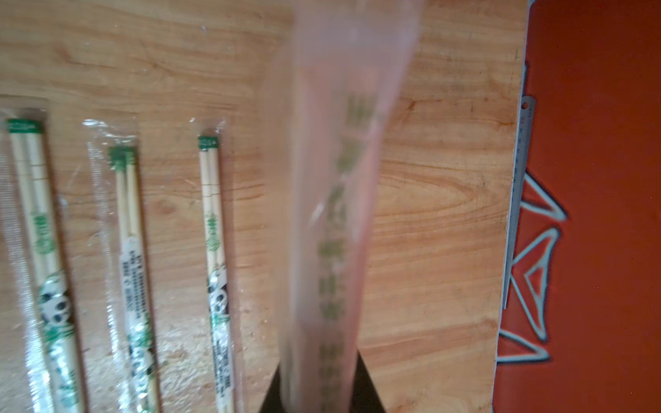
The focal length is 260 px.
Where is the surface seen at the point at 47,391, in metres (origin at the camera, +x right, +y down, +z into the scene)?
(-0.157, 0.096, 0.144)

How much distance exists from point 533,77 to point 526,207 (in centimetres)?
12.3

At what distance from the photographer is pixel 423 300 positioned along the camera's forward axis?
0.723 feet

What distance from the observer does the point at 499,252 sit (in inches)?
9.38

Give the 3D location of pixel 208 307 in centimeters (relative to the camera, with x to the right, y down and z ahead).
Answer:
(-7.7, 5.9, 16.5)

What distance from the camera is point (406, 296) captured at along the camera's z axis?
8.43 inches

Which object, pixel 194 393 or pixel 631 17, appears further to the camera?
pixel 631 17

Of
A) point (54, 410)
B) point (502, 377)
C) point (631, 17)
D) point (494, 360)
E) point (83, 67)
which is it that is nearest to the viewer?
point (83, 67)

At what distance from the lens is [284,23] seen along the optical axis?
151 mm

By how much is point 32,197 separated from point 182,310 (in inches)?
3.64

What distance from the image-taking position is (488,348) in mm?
256

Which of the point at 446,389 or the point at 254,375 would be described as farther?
the point at 446,389

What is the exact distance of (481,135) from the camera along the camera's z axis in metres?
0.211

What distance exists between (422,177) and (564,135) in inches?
6.31

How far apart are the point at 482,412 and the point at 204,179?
32.1 cm

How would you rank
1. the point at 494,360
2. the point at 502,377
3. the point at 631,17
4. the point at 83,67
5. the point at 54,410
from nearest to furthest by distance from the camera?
1. the point at 83,67
2. the point at 54,410
3. the point at 631,17
4. the point at 494,360
5. the point at 502,377

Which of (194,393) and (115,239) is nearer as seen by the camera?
(115,239)

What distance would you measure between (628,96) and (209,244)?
1.057ft

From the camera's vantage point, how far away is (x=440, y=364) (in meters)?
0.241

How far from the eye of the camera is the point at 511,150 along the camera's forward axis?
0.224m

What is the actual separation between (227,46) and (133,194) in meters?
0.092

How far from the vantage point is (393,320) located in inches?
8.44

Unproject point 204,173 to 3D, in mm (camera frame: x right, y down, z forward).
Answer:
(-73, -18, 148)
